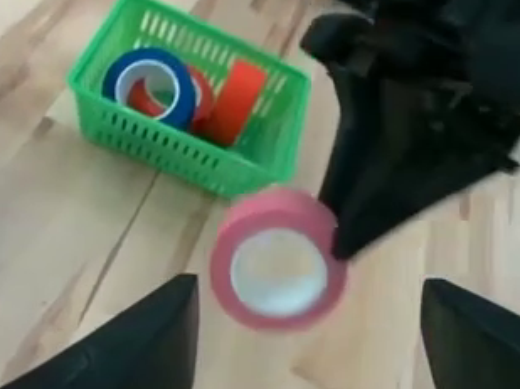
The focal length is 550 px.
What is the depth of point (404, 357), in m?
0.435
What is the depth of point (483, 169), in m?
0.188
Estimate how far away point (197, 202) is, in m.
0.427
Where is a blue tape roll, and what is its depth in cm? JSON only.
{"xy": [147, 64], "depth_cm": 39.0}
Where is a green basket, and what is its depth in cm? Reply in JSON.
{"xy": [233, 172], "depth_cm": 38.9}
